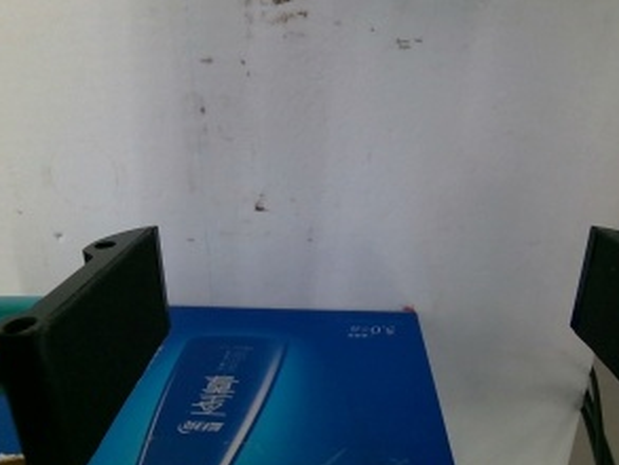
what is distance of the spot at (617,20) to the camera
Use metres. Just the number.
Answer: 0.275
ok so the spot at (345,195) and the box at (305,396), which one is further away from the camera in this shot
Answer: spot at (345,195)
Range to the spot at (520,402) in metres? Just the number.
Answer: 0.378
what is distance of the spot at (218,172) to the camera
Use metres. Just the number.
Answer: 0.327
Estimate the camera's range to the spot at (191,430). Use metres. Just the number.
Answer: 0.237
